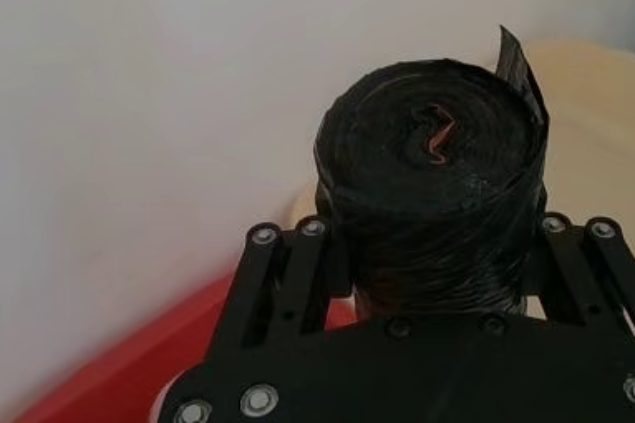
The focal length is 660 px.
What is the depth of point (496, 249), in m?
0.147
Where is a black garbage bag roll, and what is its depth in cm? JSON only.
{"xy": [431, 146], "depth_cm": 15.0}
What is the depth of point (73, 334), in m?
0.352
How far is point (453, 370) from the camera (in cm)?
11.0
